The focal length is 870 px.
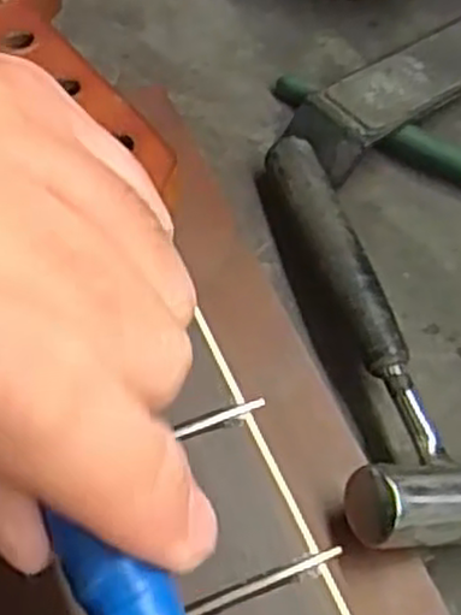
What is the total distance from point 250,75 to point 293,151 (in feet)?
0.230

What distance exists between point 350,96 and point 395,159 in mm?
36

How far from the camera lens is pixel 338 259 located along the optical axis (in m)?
0.337

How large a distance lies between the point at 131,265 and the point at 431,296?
0.237 metres

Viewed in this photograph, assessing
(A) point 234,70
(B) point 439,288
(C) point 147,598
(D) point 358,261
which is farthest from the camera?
(A) point 234,70

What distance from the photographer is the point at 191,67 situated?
0.419 m

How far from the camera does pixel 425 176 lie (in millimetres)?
396

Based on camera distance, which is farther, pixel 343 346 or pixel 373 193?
pixel 373 193

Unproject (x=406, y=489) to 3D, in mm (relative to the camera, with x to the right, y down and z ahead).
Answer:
(53, 55, 274)

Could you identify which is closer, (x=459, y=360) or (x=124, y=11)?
(x=459, y=360)

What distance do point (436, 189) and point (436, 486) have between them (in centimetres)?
15.8

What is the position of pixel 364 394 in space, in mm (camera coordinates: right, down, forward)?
(51, 33, 342)

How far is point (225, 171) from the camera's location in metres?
0.391

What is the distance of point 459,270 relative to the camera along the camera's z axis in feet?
1.236

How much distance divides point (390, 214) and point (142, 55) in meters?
0.145

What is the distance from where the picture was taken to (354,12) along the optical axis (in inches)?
17.36

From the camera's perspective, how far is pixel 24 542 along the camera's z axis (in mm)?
146

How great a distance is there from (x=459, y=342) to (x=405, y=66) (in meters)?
0.136

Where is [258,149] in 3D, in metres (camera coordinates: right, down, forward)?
(0.013, -0.073, 0.397)

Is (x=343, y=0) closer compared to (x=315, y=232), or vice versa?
(x=315, y=232)

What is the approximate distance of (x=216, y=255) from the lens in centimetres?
33.7

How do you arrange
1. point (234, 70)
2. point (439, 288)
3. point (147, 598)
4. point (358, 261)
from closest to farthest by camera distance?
point (147, 598), point (358, 261), point (439, 288), point (234, 70)

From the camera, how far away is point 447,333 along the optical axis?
0.359 m
